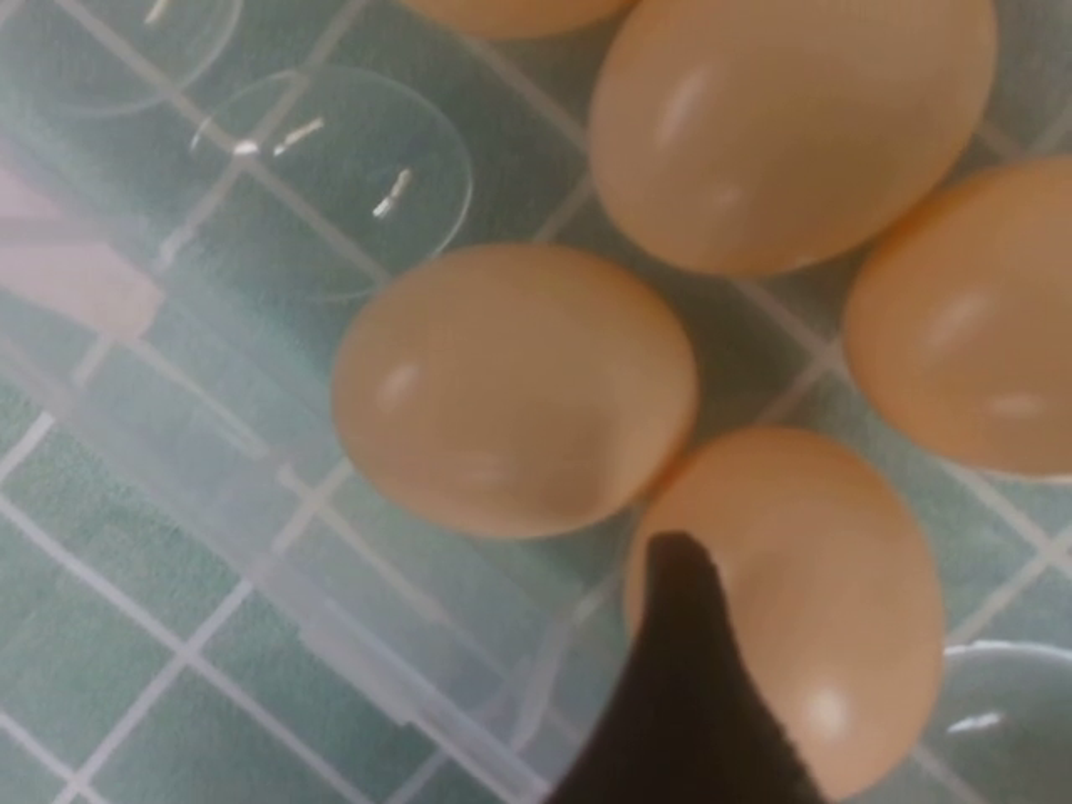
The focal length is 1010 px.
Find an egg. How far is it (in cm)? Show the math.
Location: (824, 561)
Edges: (673, 478), (934, 704)
Span in pixels = √((934 − 673)² + (704 − 478)²) = 345 px
True span ≈ 4.7 cm
Depth = focal length × true span / span in pixels = 1010 × 4.7 / 345 = 13.8 cm
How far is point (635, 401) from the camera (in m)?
0.130
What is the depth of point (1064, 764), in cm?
16.6
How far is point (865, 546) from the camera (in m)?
0.131
